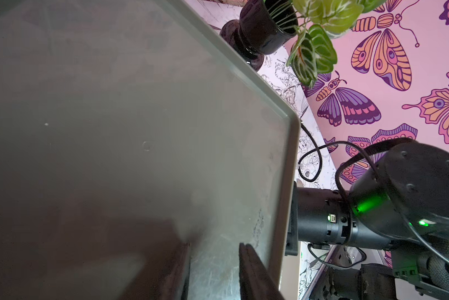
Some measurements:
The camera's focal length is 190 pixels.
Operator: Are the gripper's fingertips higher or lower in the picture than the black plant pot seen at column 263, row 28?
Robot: In the picture, the gripper's fingertips appear lower than the black plant pot seen at column 263, row 28.
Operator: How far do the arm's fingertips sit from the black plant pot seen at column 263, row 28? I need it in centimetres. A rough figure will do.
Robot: I estimate 31 centimetres.
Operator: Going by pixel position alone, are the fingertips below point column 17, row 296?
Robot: No.
